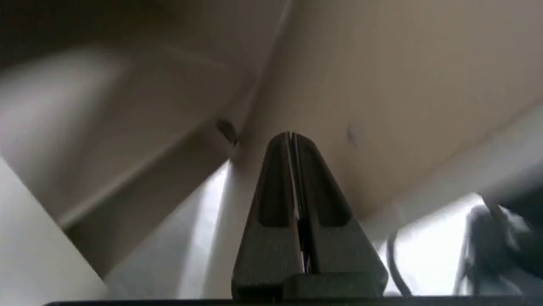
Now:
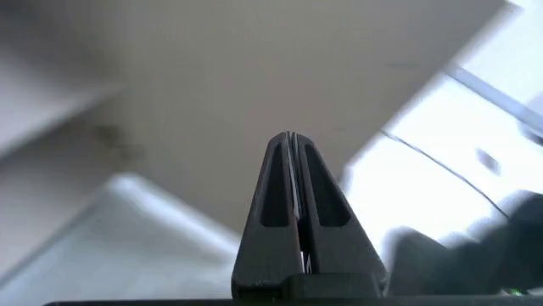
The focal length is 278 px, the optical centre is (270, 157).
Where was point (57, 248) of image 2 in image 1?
[170, 226]
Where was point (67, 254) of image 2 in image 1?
[178, 232]
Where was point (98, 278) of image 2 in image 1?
[203, 256]
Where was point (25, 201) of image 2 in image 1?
[159, 180]
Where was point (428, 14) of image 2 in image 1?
out of view
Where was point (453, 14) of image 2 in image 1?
out of view
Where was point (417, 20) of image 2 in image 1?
out of view
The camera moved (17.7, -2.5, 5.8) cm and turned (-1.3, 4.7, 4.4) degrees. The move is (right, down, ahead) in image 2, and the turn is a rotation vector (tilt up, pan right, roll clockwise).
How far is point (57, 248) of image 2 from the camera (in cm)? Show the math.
Match in image 1: (170, 226)
Lens distortion: small
With the camera's turn undone = (170, 226) rotated by (1.3, -4.7, -4.4) degrees = (150, 230)
Disparity in x = 150 − 57 = 93 px
Pixels from centre = 150 − 270 = -120 px
Depth = (focal length × move right − pixels from centre × move ahead) ÷ disparity = (278 × 17.7 − (-120) × 5.8) ÷ 93 = (4920.6 − (-696)) ÷ 93 = 5616.6 ÷ 93 = 60.4 cm
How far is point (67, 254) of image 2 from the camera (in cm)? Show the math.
Match in image 1: (178, 232)
Lens distortion: small
With the camera's turn undone = (178, 232) rotated by (1.3, -4.7, -4.4) degrees = (159, 235)
Disparity in x = 159 − 67 = 92 px
Pixels from centre = 159 − 270 = -111 px
Depth = (focal length × move right − pixels from centre × move ahead) ÷ disparity = (278 × 17.7 − (-111) × 5.8) ÷ 92 = (4920.6 − (-643.8)) ÷ 92 = 5564.4 ÷ 92 = 60.5 cm
